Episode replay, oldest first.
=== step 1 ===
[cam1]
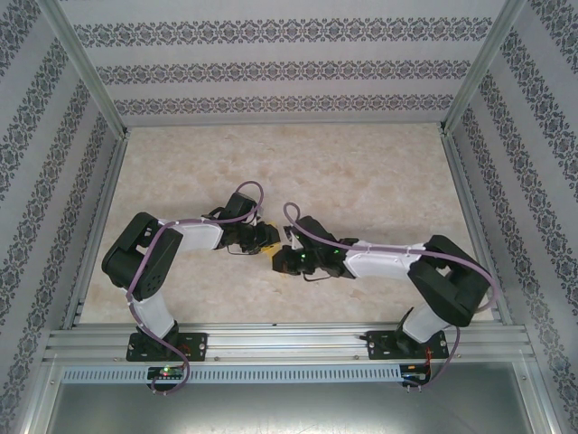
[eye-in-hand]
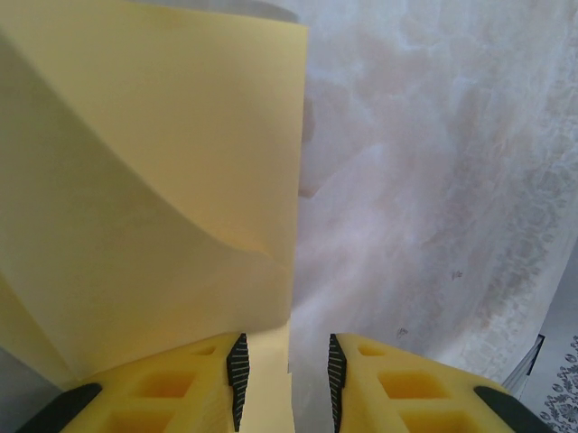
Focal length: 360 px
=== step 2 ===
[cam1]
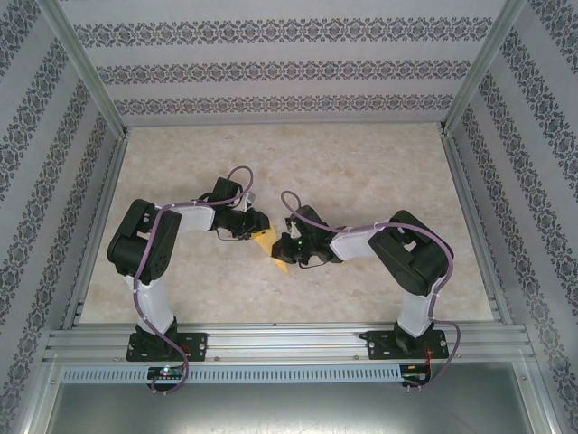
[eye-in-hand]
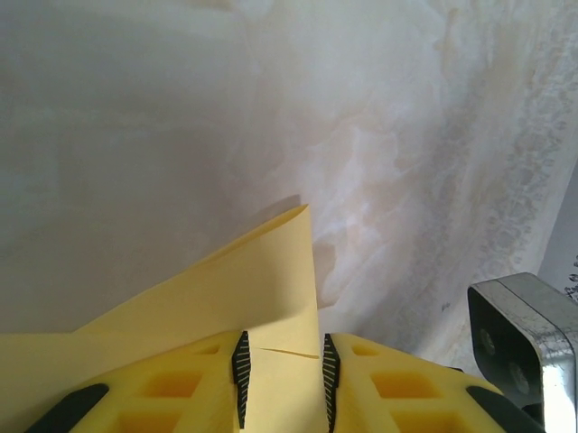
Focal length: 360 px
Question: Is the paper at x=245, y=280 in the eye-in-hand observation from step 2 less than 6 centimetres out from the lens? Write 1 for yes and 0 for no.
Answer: 0

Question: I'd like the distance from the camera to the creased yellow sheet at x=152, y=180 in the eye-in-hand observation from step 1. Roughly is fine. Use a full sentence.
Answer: As far as I can tell, the creased yellow sheet at x=152, y=180 in the eye-in-hand observation from step 1 is 6 centimetres from the camera.

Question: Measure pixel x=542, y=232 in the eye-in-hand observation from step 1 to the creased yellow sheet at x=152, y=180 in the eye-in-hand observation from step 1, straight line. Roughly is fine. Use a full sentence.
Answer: The estimated distance from the creased yellow sheet at x=152, y=180 in the eye-in-hand observation from step 1 to pixel x=542, y=232 in the eye-in-hand observation from step 1 is 36 centimetres.

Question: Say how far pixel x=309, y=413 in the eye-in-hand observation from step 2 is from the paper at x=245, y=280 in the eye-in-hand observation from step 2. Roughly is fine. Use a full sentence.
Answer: Pixel x=309, y=413 in the eye-in-hand observation from step 2 and the paper at x=245, y=280 in the eye-in-hand observation from step 2 are 7 centimetres apart.

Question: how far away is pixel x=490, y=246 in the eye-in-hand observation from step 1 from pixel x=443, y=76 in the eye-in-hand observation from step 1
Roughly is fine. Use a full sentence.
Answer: The estimated distance from pixel x=490, y=246 in the eye-in-hand observation from step 1 to pixel x=443, y=76 in the eye-in-hand observation from step 1 is 14 centimetres.

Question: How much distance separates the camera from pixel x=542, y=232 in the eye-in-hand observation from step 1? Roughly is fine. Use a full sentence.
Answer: The distance from the camera to pixel x=542, y=232 in the eye-in-hand observation from step 1 is 32 centimetres.

